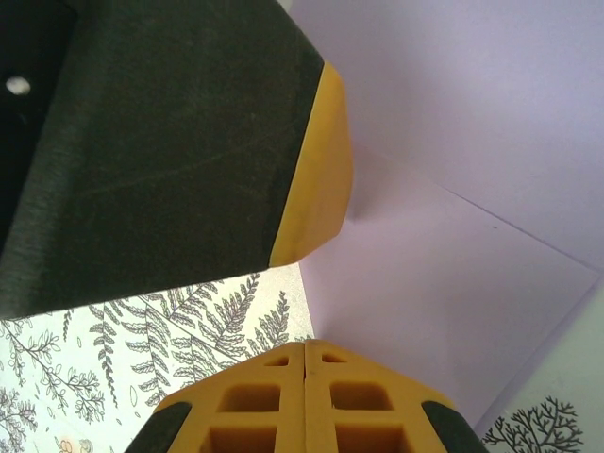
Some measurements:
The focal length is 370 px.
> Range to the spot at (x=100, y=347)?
approximately 6 inches
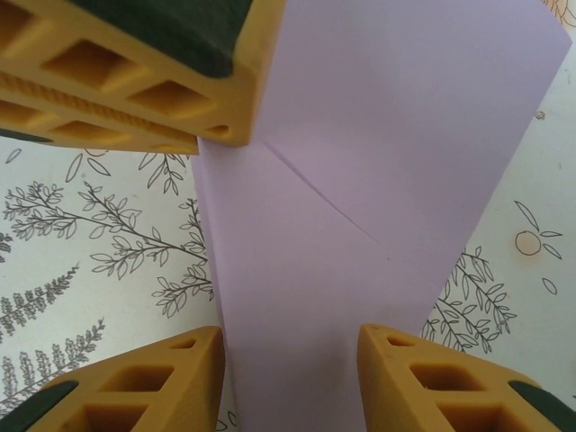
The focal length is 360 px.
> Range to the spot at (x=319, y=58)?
approximately 5 inches
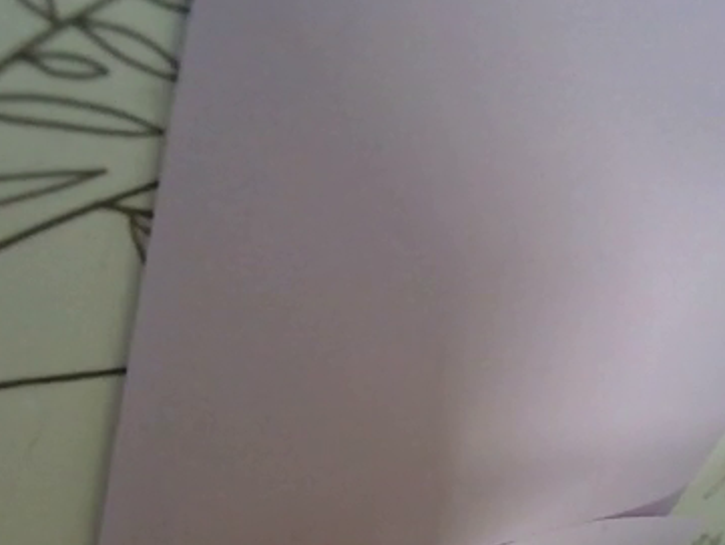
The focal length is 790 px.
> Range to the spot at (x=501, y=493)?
approximately 4 inches
